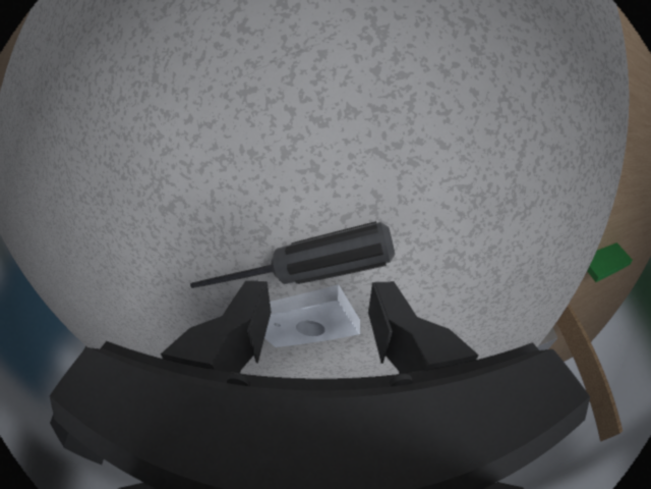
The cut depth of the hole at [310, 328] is 0.4 inches.
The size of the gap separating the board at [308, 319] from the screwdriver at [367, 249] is 0.8 inches.
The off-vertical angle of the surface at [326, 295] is 0°.
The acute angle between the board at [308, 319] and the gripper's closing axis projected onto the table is 26°.
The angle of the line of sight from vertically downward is 37°.
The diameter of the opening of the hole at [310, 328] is 0.8 inches.
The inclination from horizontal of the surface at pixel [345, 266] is 8°.
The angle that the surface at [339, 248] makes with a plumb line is 37°.
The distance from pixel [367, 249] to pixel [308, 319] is 2.7 inches.
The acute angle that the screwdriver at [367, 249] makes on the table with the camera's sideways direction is 20°.
